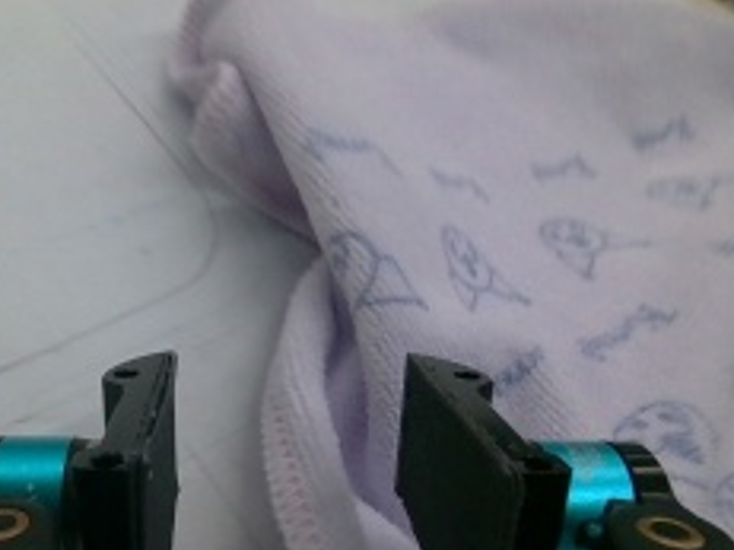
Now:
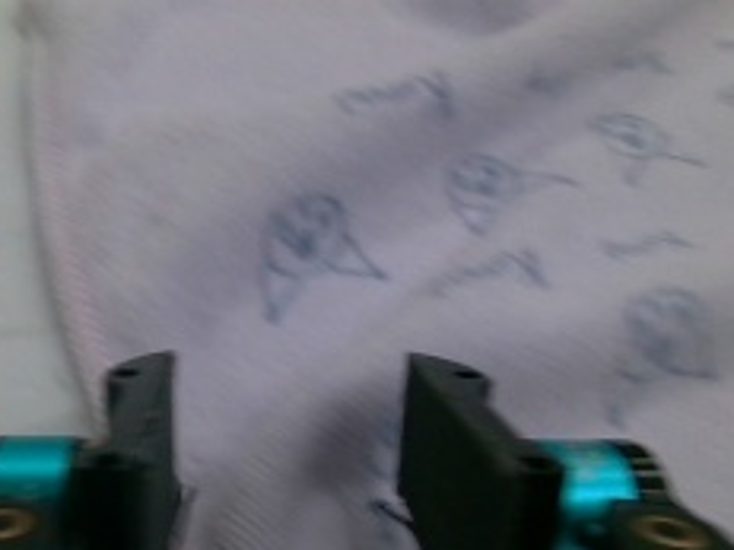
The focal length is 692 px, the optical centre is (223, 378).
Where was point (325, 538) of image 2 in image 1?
out of view
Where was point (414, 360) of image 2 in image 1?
on the gripper
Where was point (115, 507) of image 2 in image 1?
on the gripper
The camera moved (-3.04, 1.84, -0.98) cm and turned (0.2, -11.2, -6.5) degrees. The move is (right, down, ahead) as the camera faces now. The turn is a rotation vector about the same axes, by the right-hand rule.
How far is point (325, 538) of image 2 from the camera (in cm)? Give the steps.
In image 1: out of view, so can't triangulate
Estimated depth ~ 9.4 cm
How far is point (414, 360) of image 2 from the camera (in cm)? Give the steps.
In image 1: it moves with the camera, so can't triangulate
Estimated depth ~ 9.7 cm
